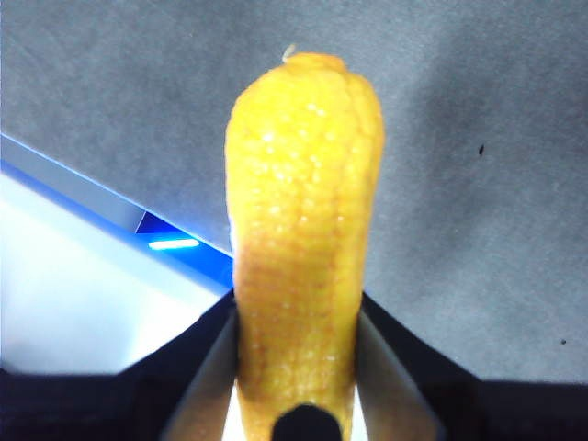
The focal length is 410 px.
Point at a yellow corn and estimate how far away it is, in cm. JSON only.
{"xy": [305, 130], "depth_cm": 9.1}
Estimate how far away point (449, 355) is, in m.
0.266
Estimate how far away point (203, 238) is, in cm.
28.1
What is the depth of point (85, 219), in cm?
29.9
